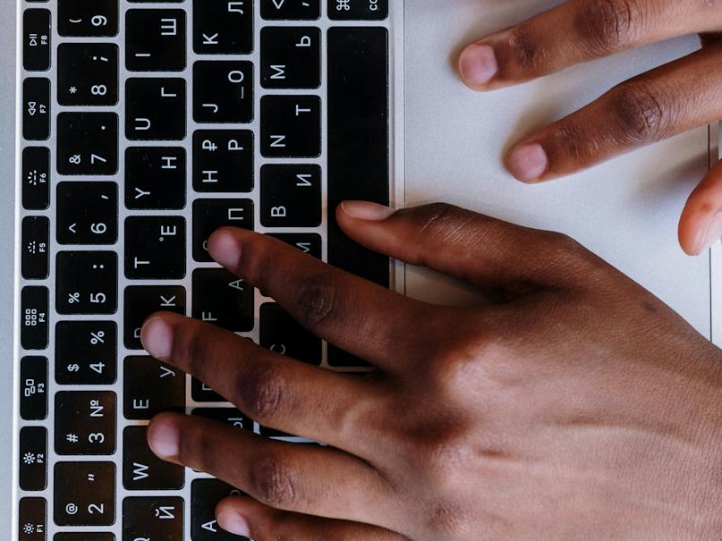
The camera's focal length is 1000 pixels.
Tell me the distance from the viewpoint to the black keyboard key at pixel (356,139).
I'd say 10.7 inches.

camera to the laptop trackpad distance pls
Its depth is about 10.8 inches.

